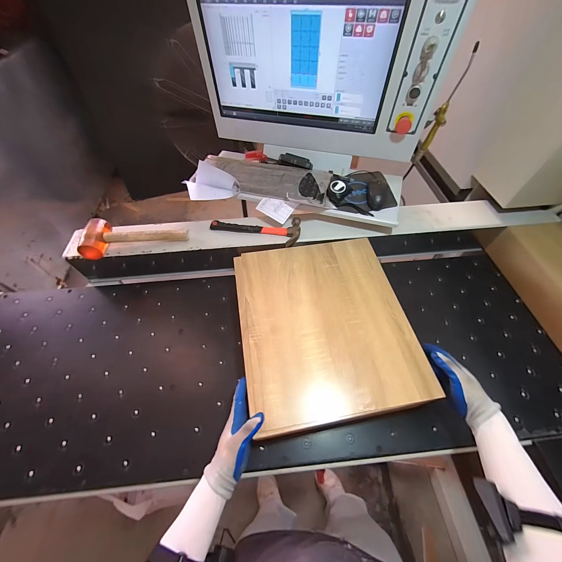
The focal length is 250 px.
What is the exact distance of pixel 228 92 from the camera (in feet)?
2.433

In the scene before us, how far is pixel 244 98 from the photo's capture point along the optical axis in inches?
29.25

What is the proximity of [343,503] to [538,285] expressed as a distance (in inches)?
36.78

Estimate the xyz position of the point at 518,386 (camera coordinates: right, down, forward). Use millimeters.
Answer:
(587, 260, 606)

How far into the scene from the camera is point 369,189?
0.727m

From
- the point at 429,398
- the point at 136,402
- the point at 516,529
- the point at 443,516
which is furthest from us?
the point at 443,516

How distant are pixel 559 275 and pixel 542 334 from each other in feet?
0.543

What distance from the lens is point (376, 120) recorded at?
2.234ft

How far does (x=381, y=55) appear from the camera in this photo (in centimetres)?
57.4

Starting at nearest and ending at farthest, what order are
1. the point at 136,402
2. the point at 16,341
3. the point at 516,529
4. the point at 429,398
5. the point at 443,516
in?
the point at 516,529, the point at 429,398, the point at 136,402, the point at 16,341, the point at 443,516

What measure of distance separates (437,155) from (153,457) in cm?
129.2

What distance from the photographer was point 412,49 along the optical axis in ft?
1.796

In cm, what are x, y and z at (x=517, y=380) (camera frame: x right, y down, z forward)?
(58.8, 24.9, 61.1)

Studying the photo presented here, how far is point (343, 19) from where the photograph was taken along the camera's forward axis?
545 mm

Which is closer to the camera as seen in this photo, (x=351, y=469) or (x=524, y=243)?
(x=524, y=243)

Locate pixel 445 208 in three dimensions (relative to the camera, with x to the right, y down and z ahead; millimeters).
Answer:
(533, -235, 797)

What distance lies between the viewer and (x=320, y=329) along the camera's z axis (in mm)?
581

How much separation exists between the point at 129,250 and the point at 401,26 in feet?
2.808

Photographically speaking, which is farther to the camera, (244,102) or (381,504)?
(381,504)

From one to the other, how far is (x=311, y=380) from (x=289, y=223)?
46.5 centimetres

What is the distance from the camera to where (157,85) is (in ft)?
3.387

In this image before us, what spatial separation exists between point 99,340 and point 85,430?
0.222 metres

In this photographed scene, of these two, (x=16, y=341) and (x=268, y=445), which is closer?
(x=268, y=445)
